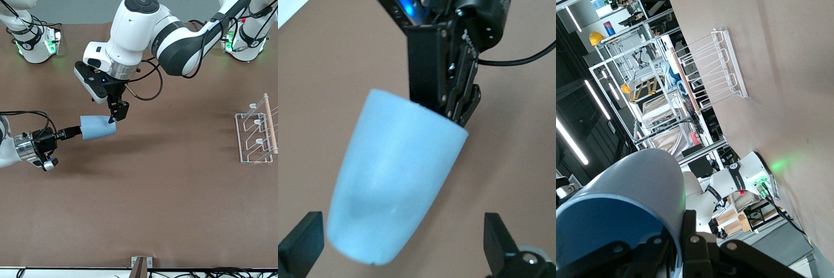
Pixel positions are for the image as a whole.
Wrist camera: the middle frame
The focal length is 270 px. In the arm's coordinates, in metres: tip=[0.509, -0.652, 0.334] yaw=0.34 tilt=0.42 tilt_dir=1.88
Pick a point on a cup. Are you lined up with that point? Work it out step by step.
Cup: at (393, 179)
Where the gripper would land: (407, 227)
Gap right in the image ≈ -0.009 m
Gap up in the image ≈ 0.034 m
Image right, in the arm's axes = (cos(yaw), sin(yaw)) = (cos(0.34), sin(0.34)) = (0.943, 0.333)
Image up, in the arm's axes = (-sin(yaw), cos(yaw)) = (-0.333, 0.943)
Move = gap right * image right + gap up * image up = -0.009 * (0.943, 0.333) + 0.034 * (-0.333, 0.943) = (-0.020, 0.029) m
New position = tip + move = (0.509, -0.652) + (-0.020, 0.029) = (0.489, -0.623) m
Length of the move = sqrt((-0.020)^2 + 0.029^2) = 0.035 m
Lined up (within 0.02 m)? 0.035 >= 0.02, so no
